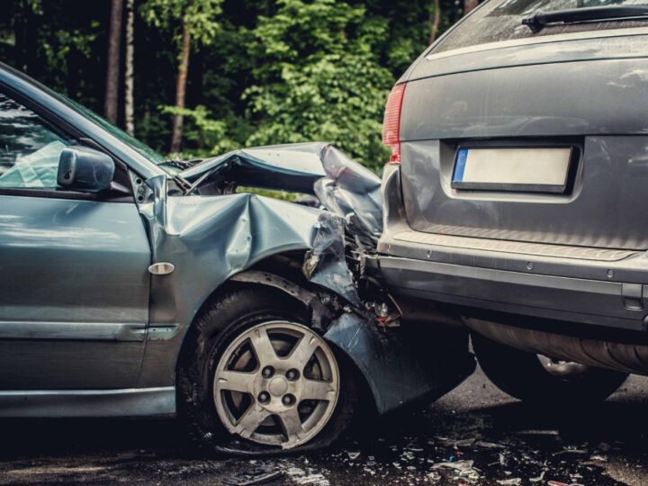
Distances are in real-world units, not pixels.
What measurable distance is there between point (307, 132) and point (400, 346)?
12243 millimetres

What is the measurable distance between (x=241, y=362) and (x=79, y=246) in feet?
2.62

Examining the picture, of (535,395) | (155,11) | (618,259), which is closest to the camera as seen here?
(618,259)

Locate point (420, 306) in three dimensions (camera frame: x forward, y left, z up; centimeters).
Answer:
(329, -38, -25)

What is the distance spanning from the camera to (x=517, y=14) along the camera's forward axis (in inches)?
127

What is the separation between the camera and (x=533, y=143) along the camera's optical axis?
2.92m

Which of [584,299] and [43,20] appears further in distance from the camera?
[43,20]

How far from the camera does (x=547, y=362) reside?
4.26 metres

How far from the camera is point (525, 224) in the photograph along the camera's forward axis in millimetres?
2939

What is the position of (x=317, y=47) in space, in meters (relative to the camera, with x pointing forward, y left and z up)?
(16.38, 0.13, 3.87)

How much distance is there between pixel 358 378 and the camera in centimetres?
346

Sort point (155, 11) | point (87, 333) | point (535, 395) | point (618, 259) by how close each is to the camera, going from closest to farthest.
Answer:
point (618, 259) → point (87, 333) → point (535, 395) → point (155, 11)

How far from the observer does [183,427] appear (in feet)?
12.2

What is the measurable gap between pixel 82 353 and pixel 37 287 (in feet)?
1.00

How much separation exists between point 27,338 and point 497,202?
1.86 m

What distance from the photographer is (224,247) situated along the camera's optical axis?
3.29 m

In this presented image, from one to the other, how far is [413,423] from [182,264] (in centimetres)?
146

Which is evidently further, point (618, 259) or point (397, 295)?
point (397, 295)

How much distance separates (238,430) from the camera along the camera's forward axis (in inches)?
134

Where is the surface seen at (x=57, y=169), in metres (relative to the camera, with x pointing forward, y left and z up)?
(3.33, 1.07, 0.30)

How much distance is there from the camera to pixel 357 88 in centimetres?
1582

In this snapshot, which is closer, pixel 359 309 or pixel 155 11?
pixel 359 309

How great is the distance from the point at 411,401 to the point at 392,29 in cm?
1594
